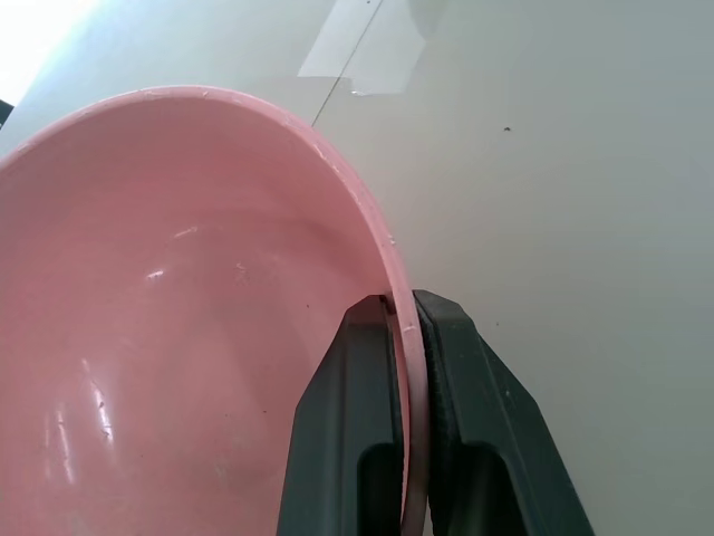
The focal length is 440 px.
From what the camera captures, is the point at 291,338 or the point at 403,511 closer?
the point at 403,511

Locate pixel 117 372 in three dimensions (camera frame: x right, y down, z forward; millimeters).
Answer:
(-75, 32, 137)

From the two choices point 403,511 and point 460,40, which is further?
point 460,40

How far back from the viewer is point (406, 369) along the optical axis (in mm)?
71

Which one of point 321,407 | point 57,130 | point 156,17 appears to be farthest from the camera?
point 156,17

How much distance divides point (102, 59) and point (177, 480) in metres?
0.368

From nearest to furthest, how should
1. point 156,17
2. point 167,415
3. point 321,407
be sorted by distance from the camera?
point 321,407
point 167,415
point 156,17

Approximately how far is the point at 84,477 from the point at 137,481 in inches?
0.66

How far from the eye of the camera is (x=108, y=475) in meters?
0.131

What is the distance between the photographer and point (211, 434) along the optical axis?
12.7cm

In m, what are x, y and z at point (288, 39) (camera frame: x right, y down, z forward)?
(-0.033, -0.113, 0.214)

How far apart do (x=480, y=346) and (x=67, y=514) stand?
132 millimetres

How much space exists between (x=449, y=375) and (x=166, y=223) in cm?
10.3

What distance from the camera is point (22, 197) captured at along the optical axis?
117mm

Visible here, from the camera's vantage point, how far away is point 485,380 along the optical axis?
2.55 inches

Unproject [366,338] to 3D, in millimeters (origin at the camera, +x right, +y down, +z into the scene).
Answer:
(2, 11, 70)

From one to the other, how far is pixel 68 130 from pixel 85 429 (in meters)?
0.089

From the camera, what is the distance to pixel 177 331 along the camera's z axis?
0.136m

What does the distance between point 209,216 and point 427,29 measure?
0.108 metres

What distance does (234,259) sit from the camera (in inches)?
5.20

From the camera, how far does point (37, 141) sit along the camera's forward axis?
108 mm

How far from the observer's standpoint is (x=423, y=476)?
2.63 inches
